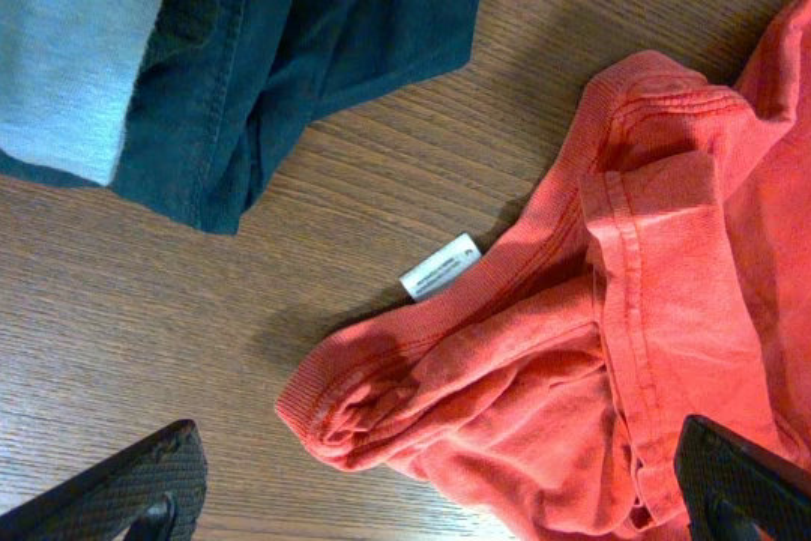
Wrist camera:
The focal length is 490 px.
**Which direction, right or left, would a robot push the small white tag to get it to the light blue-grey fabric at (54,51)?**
left

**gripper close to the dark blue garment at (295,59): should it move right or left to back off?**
right

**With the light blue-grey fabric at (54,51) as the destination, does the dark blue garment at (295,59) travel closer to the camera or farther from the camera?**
closer

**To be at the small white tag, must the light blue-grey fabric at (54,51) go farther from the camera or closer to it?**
farther

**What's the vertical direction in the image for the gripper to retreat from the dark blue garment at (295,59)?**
down

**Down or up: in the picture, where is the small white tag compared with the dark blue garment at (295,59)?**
down

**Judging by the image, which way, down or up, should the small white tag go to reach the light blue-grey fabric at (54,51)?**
up

